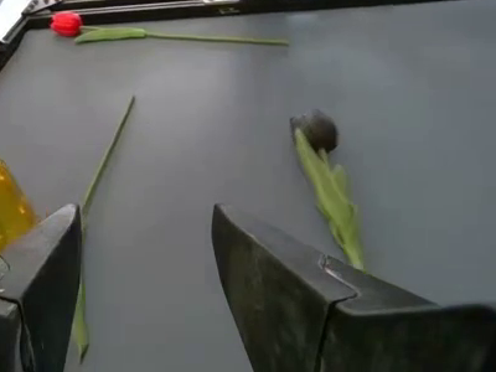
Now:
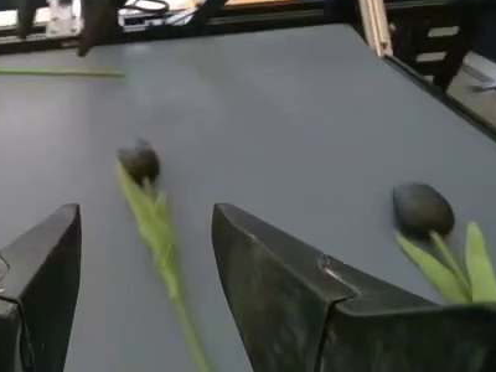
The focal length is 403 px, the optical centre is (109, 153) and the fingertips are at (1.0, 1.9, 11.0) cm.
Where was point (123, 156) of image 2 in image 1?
[299, 125]
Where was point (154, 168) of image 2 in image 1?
[333, 139]
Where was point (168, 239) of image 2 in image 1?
[350, 213]
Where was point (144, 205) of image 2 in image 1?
[325, 176]
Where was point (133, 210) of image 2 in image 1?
[311, 180]
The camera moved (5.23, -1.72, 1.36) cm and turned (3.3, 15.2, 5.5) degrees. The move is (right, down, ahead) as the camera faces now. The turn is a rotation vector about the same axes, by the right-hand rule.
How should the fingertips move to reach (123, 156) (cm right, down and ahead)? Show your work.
In image 1: (299, 125)
Lens distortion: small
With the camera's turn undone = (299, 125) rotated by (-3.3, -15.2, -5.5) degrees = (178, 138)
Disparity in x = 178 - 123 = 55 px
Pixels from centre = 178 - 109 = 69 px
Depth = (focal length * move right - pixels from centre * move ahead) / disparity = (403 * 5.23 - 69 * 1.36) / 55 = (2107.69 - 93.84) / 55 = 2013.85 / 55 = 36.6 cm
Right of the camera = (x - centre x) * depth / focal length = (123 - 109) * 36.6 / 403 = 1.3 cm
Down from the camera = (y - centre y) * depth / focal length = (156 - 153) * 36.6 / 403 = 0.3 cm
From the fingertips = (right, down, depth) - fingertips = (1.3, 0.3, 36.6) - (1.0, 1.9, 11.0) = (0.3, -1.6, 25.6) cm
Would closing now pinch that exact spot? no
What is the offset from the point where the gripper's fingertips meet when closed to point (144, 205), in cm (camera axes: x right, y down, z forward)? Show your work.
In image 1: (325, 176)
Lens distortion: small
With the camera's turn undone = (325, 176) rotated by (-3.3, -15.2, -5.5) degrees = (205, 182)
Disparity in x = 205 - 144 = 61 px
Pixels from centre = 205 - 109 = 96 px
Depth = (focal length * move right - pixels from centre * move ahead) / disparity = (403 * 5.23 - 96 * 1.36) / 61 = (2107.69 - 130.56) / 61 = 1977.13 / 61 = 32.4 cm
Right of the camera = (x - centre x) * depth / focal length = (144 - 109) * 32.4 / 403 = 2.8 cm
Down from the camera = (y - centre y) * depth / focal length = (205 - 153) * 32.4 / 403 = 4.2 cm
From the fingertips = (right, down, depth) - fingertips = (2.8, 4.2, 32.4) - (1.0, 1.9, 11.0) = (1.8, 2.3, 21.4) cm
Would closing now pinch that exact spot? no
